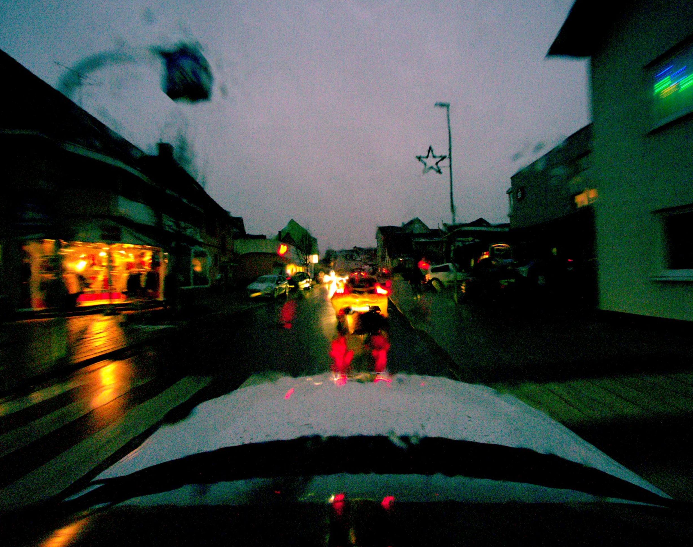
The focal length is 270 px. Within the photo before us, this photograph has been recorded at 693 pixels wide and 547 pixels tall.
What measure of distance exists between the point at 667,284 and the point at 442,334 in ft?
13.3

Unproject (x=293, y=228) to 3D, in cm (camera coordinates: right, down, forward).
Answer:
(-1185, -1023, 6233)

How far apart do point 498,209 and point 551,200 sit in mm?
18542

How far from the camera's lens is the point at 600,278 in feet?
19.5

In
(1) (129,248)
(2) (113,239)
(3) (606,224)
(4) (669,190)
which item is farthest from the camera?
(1) (129,248)

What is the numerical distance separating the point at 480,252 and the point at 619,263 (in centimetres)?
556

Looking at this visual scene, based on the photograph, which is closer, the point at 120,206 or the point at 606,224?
the point at 606,224

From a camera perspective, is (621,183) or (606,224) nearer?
(621,183)

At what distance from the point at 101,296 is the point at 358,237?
43.1 ft

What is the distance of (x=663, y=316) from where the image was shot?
15.8 feet

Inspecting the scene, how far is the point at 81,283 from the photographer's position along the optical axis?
1171 cm

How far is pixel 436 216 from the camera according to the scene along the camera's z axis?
11309 mm

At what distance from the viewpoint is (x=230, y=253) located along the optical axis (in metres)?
27.1

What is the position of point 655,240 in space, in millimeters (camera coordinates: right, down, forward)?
(5834, -619, 4897)

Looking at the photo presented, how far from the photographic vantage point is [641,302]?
5.14 meters

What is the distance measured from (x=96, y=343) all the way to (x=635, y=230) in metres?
11.9

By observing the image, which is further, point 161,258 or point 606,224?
point 161,258

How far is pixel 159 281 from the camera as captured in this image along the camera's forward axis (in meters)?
13.5

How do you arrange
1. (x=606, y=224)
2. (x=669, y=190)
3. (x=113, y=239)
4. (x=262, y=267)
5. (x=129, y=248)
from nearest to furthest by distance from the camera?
(x=669, y=190), (x=606, y=224), (x=113, y=239), (x=129, y=248), (x=262, y=267)

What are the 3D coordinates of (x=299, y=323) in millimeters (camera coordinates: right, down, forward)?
(-1331, 1438, 7940)

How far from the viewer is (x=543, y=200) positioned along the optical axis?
2484cm

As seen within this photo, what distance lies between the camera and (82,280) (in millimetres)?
11842

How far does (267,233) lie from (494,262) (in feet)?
74.3
